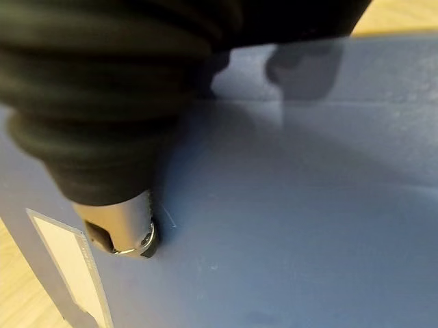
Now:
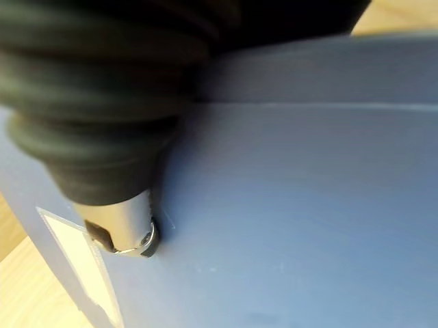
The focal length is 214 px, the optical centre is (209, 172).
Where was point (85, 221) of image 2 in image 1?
on the gripper
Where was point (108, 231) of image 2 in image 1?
on the gripper
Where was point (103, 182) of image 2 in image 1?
on the gripper
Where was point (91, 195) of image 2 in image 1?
on the gripper
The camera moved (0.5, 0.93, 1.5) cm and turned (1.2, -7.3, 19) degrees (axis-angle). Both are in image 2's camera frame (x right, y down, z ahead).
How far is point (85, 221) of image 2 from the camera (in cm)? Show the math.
Same point in image 1: it moves with the camera, so can't triangulate
Depth ≈ 10.2 cm
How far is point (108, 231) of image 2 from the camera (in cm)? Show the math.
Same point in image 1: it moves with the camera, so can't triangulate
Depth ≈ 10.4 cm
